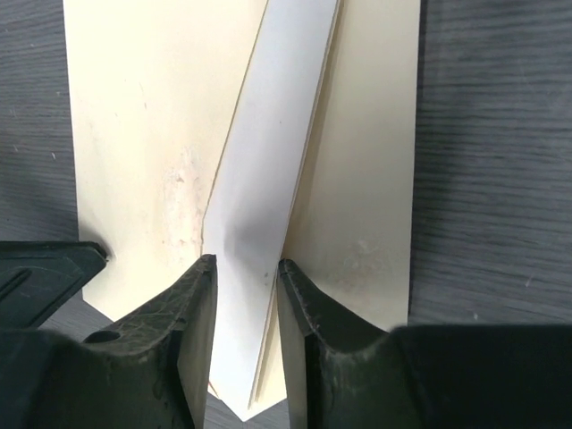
**Depth comparison between the spot at <498, 102> and the spot at <232, 206>: which is farther? Tell me briefly.**
The spot at <232, 206> is the farther one.

**What is the Euclidean distance between the spot at <67, 180> and the spot at <498, 102>? A rough figure will do. Tell me briefly.**
Straight line: 19cm.

**How do the spot at <346, 269> and the spot at <220, 370> compare, which is closer to the camera? Tell me briefly.**
Looks like the spot at <346, 269>.

**How far is the spot at <240, 185> from me, looking through this camera? A rough figure will do. Tell me briefly.**
It's about 14cm away.

**Which lies at a shorter distance from the camera: the spot at <533, 284> or the spot at <67, 180>? Tell me briefly.**
The spot at <533, 284> is closer.

**Based on this photo, what's the distance between the spot at <232, 206> and the spot at <220, 370>? A rough figure will do. Tell me briefly.**
Straight line: 9cm.

**Measure the straight-line distance from the spot at <533, 284> to the spot at <346, 269>. A rough figure will do. Tell me briefly.**
My estimate is 5cm.

